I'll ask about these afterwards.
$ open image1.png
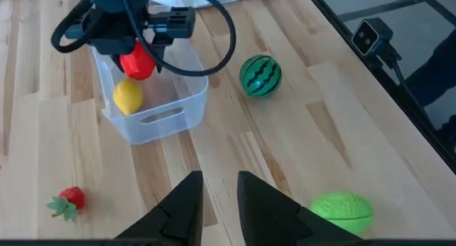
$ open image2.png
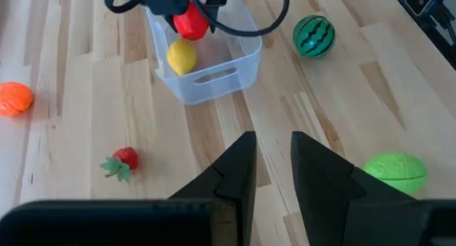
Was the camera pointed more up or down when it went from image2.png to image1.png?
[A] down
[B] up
B
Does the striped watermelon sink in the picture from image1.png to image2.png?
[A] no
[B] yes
A
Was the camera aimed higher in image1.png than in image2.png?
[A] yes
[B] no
A
